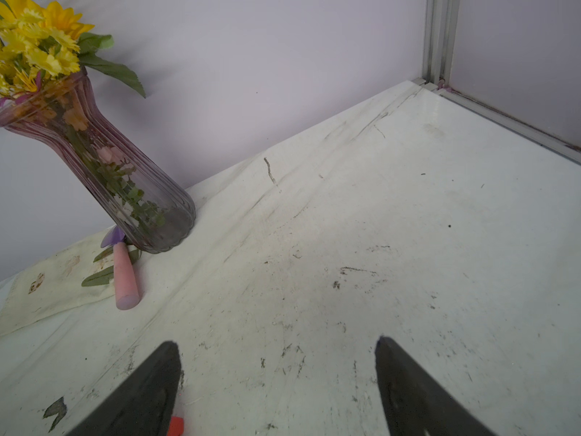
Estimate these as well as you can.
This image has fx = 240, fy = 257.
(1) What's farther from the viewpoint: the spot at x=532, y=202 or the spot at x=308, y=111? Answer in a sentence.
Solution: Out of the spot at x=532, y=202 and the spot at x=308, y=111, the one further from the camera is the spot at x=308, y=111.
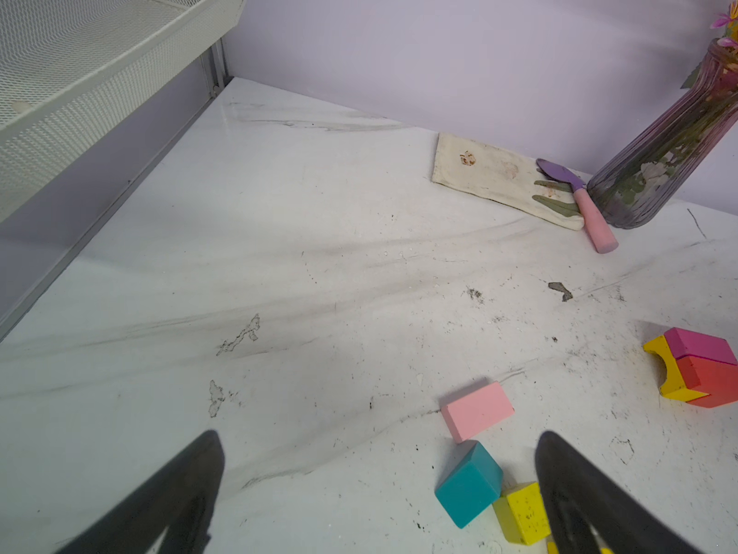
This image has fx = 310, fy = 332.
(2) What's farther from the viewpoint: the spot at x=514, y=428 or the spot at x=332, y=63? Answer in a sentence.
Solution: Out of the spot at x=514, y=428 and the spot at x=332, y=63, the one further from the camera is the spot at x=332, y=63.
